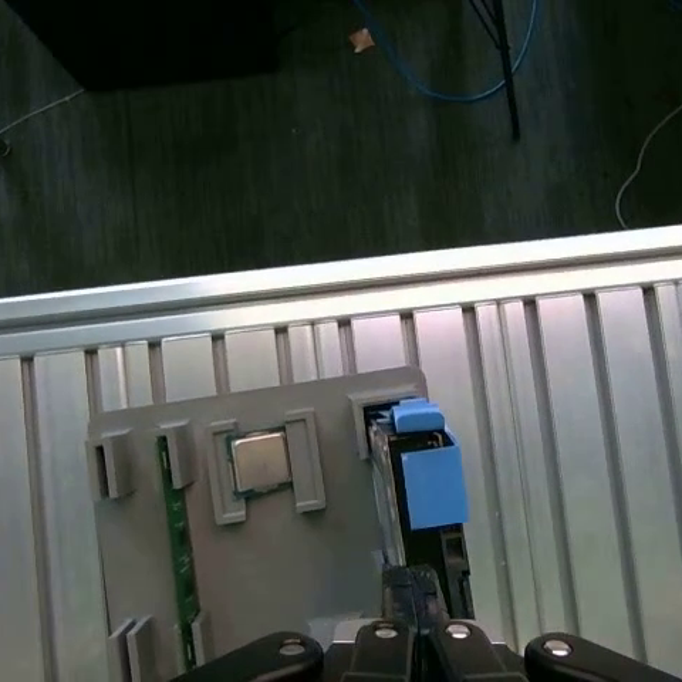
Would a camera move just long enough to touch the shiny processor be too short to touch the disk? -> No
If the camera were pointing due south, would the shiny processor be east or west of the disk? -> East
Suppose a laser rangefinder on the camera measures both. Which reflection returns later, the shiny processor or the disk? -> The shiny processor
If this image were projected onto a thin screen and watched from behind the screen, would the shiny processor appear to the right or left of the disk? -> Right
